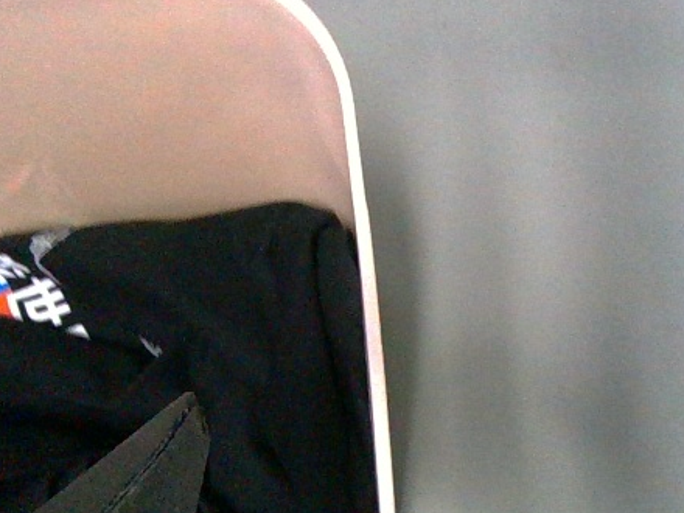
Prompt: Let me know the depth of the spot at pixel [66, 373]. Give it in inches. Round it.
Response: I'd say 14 inches.

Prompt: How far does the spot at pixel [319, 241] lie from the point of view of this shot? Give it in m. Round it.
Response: Around 0.32 meters.

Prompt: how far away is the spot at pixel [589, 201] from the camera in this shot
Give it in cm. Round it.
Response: Its depth is about 40 centimeters.

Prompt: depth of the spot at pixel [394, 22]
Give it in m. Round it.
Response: Roughly 0.45 meters.

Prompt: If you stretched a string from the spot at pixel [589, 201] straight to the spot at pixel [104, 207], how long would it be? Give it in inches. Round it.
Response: About 12 inches.

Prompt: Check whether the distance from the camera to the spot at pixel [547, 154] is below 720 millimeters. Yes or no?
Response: yes

